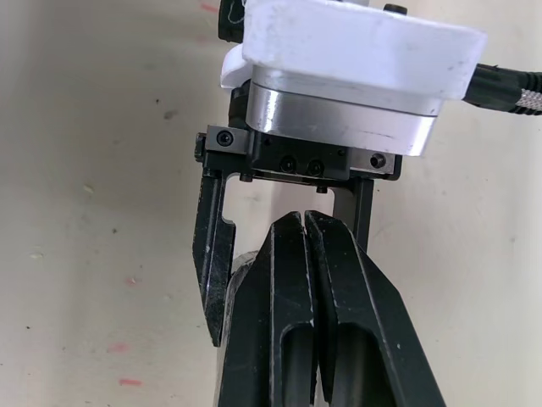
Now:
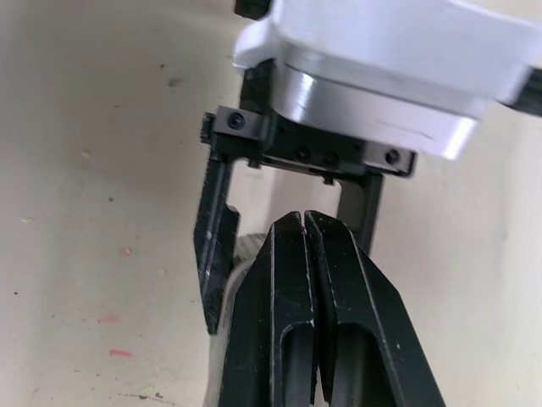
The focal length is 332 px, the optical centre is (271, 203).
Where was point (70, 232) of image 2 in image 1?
[77, 265]
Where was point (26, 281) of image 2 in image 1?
[37, 316]
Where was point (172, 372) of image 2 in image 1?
[182, 399]
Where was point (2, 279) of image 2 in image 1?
[14, 315]
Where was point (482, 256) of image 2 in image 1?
[490, 261]
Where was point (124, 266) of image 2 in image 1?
[130, 295]
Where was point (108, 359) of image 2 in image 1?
[119, 388]
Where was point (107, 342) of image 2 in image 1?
[117, 371]
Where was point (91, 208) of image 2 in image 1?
[96, 240]
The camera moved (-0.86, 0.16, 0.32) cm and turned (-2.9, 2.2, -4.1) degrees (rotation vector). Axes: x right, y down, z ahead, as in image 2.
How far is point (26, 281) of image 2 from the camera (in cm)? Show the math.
Same point in image 1: (37, 316)
Lens distortion: small
Corrected for the turn = (37, 316) rotated by (2.9, -2.2, 4.1) degrees = (14, 283)
Shift in x = 14 − 26 = -12 px
Pixels from centre = 14 − 271 = -257 px
Depth = (focal length × move right − pixels from centre × move ahead) / shift = (332 × (-0.86) − (-257) × 0.32) / (-12) = (-285.52 − (-82.24)) / (-12) = -203.28 / (-12) = 16.9 cm
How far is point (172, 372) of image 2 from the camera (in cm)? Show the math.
Same point in image 1: (182, 399)
Lens distortion: small
Corrected for the turn = (182, 399) rotated by (2.9, -2.2, 4.1) degrees = (158, 372)
Shift in x = 158 − 172 = -14 px
Pixels from centre = 158 − 271 = -113 px
Depth = (focal length × move right − pixels from centre × move ahead) / shift = (332 × (-0.86) − (-113) × 0.32) / (-14) = (-285.52 − (-36.16)) / (-14) = -249.36 / (-14) = 17.8 cm
